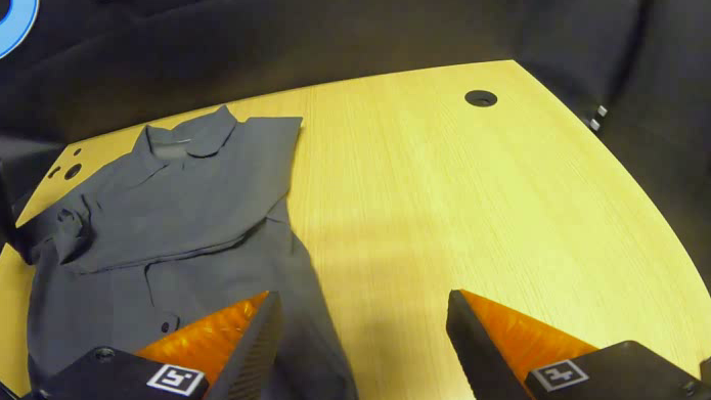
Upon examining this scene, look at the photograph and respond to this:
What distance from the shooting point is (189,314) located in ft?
0.96

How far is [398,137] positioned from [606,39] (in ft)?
1.87

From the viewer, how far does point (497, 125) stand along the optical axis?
45.3cm

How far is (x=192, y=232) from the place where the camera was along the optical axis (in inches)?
14.26

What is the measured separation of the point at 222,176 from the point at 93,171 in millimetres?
369

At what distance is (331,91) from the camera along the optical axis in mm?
573

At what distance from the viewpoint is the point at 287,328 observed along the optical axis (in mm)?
278

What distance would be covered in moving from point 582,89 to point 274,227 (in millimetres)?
742

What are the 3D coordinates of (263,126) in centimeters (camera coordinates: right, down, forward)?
(-13.5, -11.9, 45.3)

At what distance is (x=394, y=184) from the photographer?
40.1 centimetres

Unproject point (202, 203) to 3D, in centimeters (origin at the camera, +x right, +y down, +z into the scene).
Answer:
(-20.5, 1.0, 40.6)

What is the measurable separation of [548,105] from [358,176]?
0.36 meters

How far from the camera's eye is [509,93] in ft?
1.67

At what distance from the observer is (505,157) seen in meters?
0.41

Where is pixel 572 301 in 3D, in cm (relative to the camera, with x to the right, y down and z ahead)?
(20.8, 12.0, 25.5)

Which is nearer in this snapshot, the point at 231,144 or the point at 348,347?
the point at 348,347

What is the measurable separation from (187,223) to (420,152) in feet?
1.07

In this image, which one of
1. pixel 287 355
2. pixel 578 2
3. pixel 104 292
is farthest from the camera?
pixel 578 2

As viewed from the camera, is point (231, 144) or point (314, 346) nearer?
point (314, 346)

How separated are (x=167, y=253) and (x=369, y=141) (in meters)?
0.32

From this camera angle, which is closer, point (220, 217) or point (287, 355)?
point (287, 355)

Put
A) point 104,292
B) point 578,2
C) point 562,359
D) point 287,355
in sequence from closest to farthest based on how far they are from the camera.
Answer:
1. point 562,359
2. point 287,355
3. point 104,292
4. point 578,2

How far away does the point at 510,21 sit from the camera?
1.591 feet
